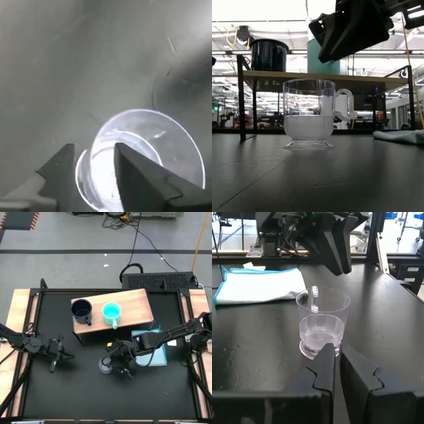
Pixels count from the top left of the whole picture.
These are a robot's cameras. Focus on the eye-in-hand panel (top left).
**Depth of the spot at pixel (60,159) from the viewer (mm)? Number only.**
82

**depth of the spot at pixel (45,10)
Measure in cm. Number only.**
29.0

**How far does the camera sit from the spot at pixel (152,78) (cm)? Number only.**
28.2

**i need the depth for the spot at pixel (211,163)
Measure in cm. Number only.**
25.9

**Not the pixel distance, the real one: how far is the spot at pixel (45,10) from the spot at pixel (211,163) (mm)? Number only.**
268

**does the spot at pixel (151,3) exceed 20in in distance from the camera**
No.

